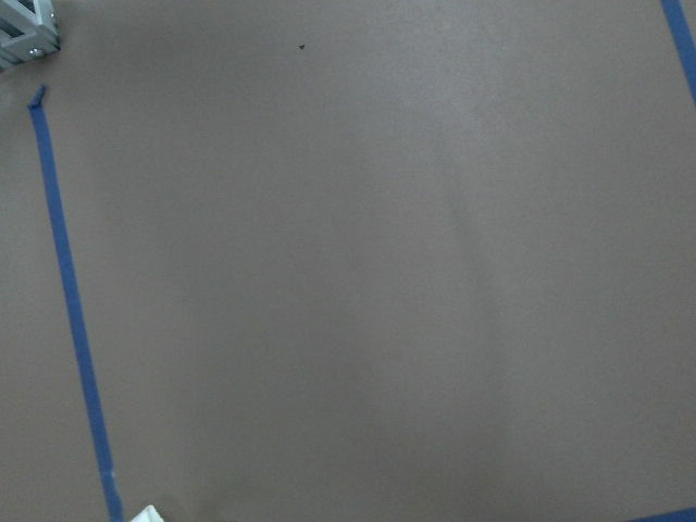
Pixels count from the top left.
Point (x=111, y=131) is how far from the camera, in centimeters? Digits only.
33.5
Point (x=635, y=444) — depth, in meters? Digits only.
0.274
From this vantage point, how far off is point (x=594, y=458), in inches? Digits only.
10.9
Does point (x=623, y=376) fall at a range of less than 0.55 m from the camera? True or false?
True.
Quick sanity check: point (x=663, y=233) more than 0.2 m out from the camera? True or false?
True.
